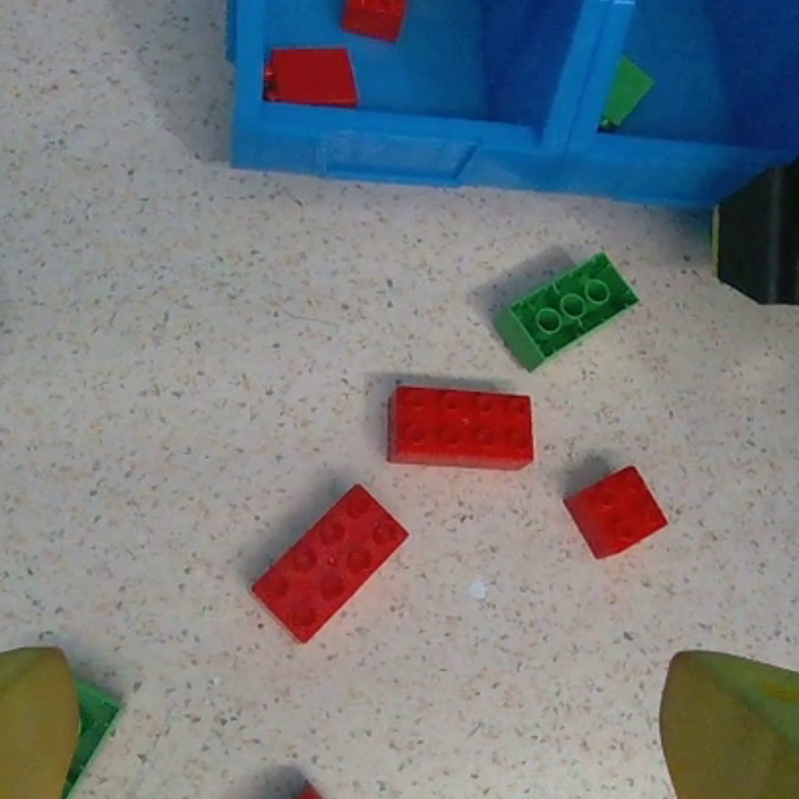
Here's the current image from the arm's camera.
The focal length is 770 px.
Query: Suppose the green brick at (579, 302) is dragged straight away from the red lego at (439, 426). Which way does it move in the camera's view, right or left?
Result: right
Query: Horizontally speaking, is the green brick at (579, 302) between the red lego at (439, 426) and the left edge of the image?
Result: no
Query: Scanning upward from the bottom edge of the image, which of the green brick at (579, 302) or the red lego at (439, 426) do you hit last?
Result: the green brick
